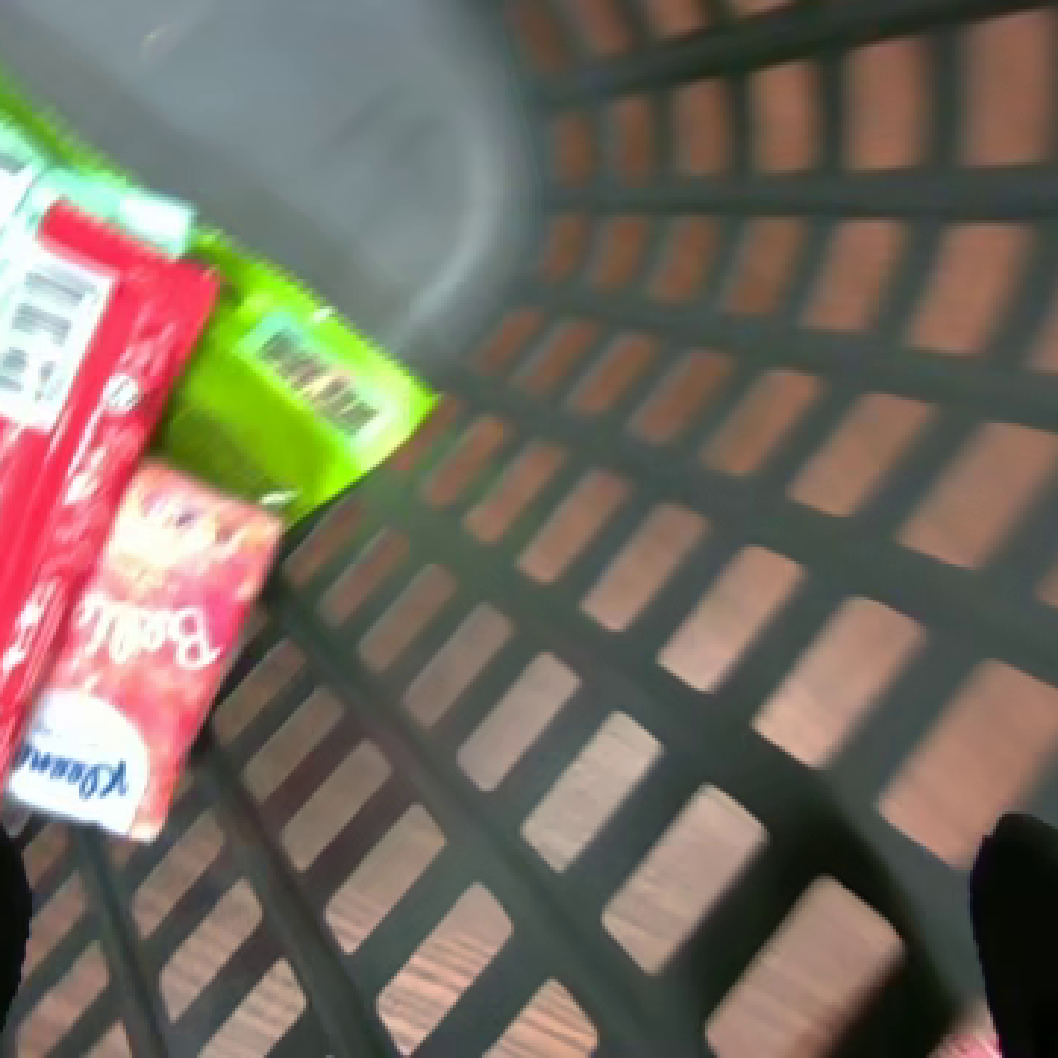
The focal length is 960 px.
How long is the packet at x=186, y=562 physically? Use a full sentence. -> The maximum extent of the packet at x=186, y=562 is roughly 0.070 m.
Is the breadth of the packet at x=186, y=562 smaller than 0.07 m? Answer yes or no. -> yes
